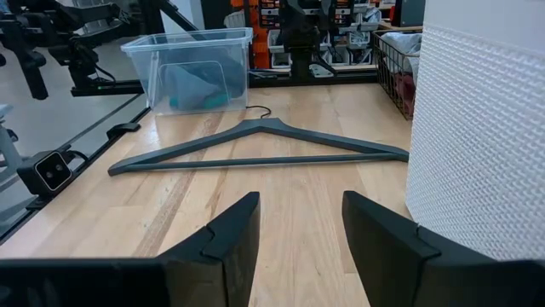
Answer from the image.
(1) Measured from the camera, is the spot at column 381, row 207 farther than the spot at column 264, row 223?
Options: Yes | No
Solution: No
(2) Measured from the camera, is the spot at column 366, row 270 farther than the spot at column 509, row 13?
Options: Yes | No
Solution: No
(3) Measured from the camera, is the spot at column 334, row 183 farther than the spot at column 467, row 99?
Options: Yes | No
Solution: Yes
